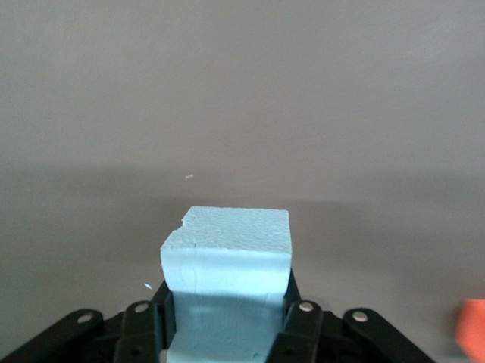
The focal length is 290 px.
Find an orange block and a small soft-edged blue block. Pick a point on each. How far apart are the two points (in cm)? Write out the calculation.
Orange block: at (470, 330), depth: about 33.2 cm
Small soft-edged blue block: at (226, 261), depth: about 12.1 cm
Offset across the image: about 29.9 cm
Depth offset = 33.2 - 12.1 = 21.1 cm
Straight-line distance = sqrt(offset across the image^2 + depth offset^2) = sqrt(29.9^2 + 21.1^2) = 36.6 cm
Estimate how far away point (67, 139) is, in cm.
30.7
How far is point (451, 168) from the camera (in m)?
0.299
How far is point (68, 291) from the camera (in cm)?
35.9
